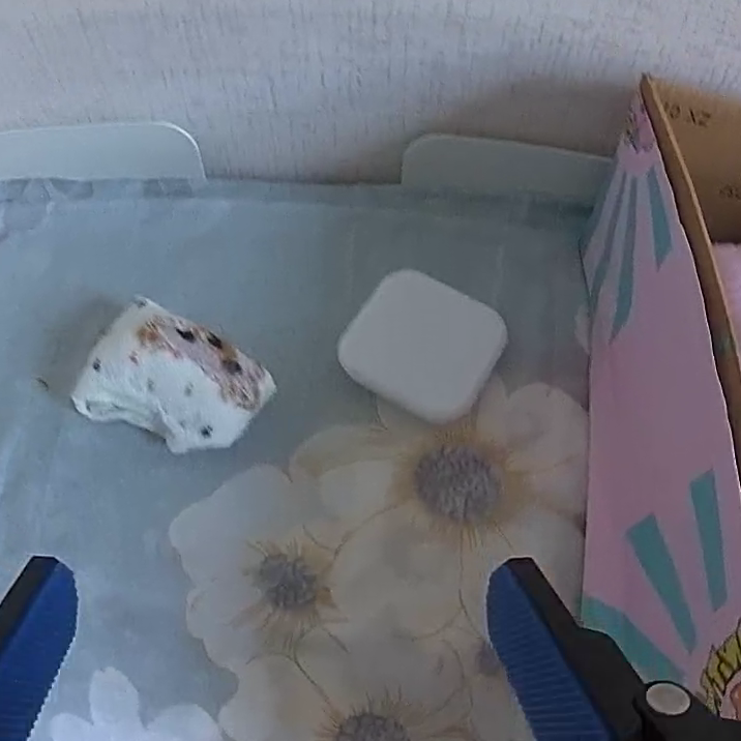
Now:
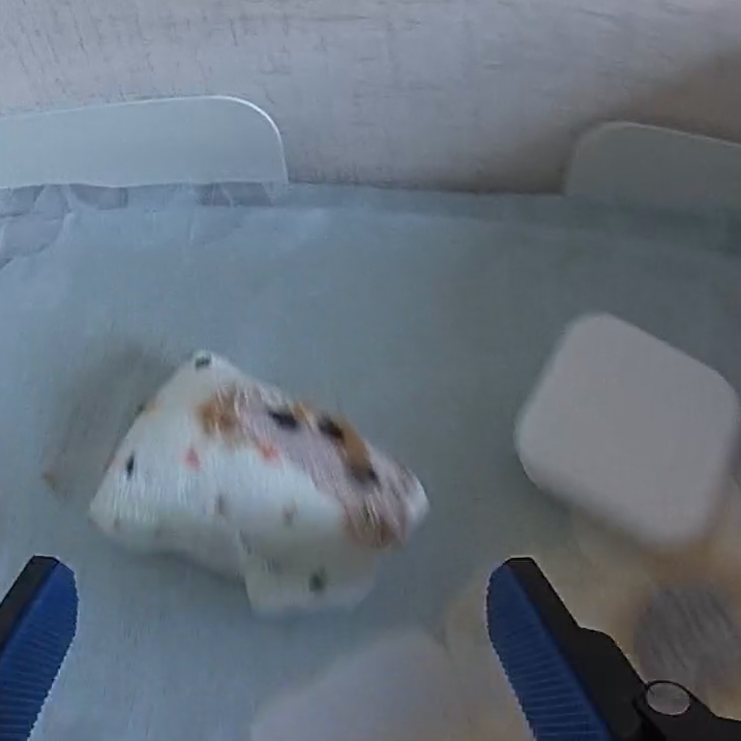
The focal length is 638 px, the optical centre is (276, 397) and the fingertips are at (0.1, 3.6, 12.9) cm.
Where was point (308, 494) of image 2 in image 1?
[199, 378]
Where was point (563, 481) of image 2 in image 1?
[369, 377]
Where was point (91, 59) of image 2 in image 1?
[66, 94]
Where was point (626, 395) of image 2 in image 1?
[417, 323]
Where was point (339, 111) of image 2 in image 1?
[239, 130]
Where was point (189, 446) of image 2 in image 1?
[132, 352]
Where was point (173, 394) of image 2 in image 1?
[122, 323]
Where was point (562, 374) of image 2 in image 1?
[371, 310]
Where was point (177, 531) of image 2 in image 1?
[124, 407]
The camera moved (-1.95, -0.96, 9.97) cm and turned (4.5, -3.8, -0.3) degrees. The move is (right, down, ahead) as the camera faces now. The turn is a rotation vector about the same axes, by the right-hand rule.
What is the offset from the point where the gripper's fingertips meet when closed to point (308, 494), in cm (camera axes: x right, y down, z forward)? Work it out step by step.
Same point in image 1: (199, 378)
Lens distortion: small
Without the rotation = (199, 378) rotated by (-4.5, 3.8, 0.3) degrees = (242, 428)
Disparity in x = 242 - 308 = -66 px
Pixels from centre = 242 - 276 = -34 px
Depth = (focal length × move right - pixels from centre × move ahead) / disparity = (638 × (-1.95) - (-34) × 9.97) / (-66) = (-1244.1 - (-338.98)) / (-66) = -905.12 / (-66) = 13.7 cm
Right of the camera = (x - centre x) × depth / focal length = (308 - 276) × 13.7 / 638 = 0.7 cm
Down from the camera = (y - centre y) × depth / focal length = (494 - 397) × 13.7 / 638 = 2.1 cm
From the fingertips = (right, down, depth) - fingertips = (0.7, 2.1, 13.7) - (0.1, 3.6, 12.9) = (0.6, -1.5, 0.8) cm
Between the fingers? maybe
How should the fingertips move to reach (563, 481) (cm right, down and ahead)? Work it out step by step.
Same point in image 1: (369, 377)
Lens distortion: too large to triangulate
Depth by eye ≈ 14.9 cm
Right of the camera ≈ 7.3 cm
Down from the camera ≈ 2.1 cm
From the fingertips = (right, down, depth) - fingertips = (7.3, 2.1, 14.9) - (0.1, 3.6, 12.9) = (7.2, -1.5, 2.0) cm
Between the fingers? no
